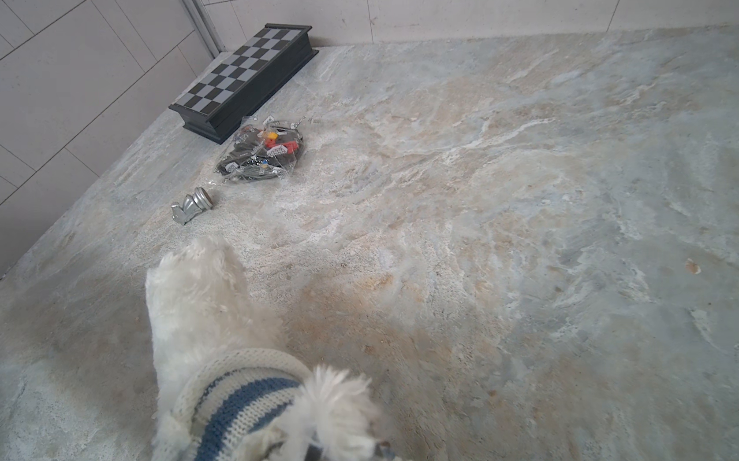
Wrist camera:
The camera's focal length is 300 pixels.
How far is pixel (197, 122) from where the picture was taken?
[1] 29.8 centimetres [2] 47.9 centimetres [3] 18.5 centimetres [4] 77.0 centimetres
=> 2
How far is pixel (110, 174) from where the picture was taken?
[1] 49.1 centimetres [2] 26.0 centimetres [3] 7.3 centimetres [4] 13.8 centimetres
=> 1
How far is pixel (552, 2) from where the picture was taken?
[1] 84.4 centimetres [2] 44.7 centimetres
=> 2
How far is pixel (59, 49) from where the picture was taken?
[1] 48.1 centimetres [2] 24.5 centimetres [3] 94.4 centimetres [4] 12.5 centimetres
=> 1
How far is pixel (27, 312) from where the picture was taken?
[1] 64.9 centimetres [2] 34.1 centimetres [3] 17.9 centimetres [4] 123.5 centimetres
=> 2
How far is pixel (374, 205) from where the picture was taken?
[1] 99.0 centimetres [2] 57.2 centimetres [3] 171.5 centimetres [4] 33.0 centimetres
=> 4
